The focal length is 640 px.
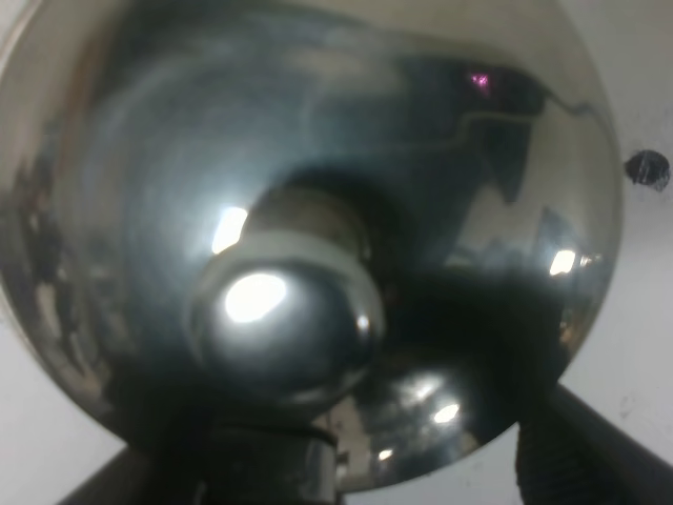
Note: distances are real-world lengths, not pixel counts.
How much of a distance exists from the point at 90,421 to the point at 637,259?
6.10 inches

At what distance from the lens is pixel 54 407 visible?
17.8 centimetres

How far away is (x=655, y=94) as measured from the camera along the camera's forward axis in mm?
160

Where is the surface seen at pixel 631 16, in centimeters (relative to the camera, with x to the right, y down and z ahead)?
(7.0, -5.7, 15.4)

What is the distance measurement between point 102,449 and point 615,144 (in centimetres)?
16.1

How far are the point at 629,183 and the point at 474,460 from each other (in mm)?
88

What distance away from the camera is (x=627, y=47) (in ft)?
0.513

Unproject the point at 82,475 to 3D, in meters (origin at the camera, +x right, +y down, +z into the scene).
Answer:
(-0.073, 0.063, 0.185)

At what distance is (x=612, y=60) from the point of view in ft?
0.515

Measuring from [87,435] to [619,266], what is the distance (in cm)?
15.2

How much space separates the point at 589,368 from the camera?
0.593ft

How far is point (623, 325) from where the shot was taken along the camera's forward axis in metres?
0.177

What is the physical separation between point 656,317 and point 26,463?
0.181 meters

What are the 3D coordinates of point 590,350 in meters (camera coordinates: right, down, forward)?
(0.070, 0.027, 0.179)

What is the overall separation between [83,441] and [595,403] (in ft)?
0.476

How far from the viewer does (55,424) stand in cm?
17.9

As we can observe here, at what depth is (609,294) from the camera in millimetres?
174

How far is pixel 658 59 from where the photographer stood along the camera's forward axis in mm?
157
